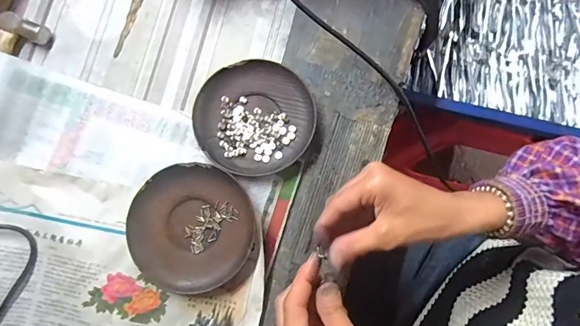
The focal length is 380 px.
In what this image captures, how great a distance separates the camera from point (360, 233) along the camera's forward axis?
0.306 m

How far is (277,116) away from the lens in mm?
383

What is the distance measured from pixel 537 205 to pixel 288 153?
0.215 metres

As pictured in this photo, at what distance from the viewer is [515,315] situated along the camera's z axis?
0.338 m

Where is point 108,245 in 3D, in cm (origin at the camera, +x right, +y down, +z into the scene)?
(-17.2, 7.9, 36.6)

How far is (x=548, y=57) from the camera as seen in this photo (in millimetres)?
530

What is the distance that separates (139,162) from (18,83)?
0.142 meters

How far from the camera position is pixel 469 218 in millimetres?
302

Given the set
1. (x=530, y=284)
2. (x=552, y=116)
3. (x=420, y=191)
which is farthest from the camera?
(x=552, y=116)

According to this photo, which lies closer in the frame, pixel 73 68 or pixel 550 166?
pixel 550 166

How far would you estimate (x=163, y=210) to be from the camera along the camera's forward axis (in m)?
0.368

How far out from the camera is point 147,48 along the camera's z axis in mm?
402

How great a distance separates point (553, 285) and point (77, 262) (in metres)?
0.416

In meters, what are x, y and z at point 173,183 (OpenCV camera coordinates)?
(-0.111, 0.020, 0.368)

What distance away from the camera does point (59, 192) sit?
0.369 meters

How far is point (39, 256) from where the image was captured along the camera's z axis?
364 mm

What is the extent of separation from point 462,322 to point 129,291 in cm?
32.1

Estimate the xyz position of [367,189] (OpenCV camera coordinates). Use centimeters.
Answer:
(6.2, 2.1, 30.5)

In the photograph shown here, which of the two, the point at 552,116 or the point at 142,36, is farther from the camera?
the point at 552,116

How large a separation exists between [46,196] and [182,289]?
159mm

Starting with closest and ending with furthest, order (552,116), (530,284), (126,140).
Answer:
(530,284) < (126,140) < (552,116)

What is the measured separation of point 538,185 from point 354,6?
0.250 meters

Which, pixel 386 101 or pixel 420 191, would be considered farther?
pixel 386 101
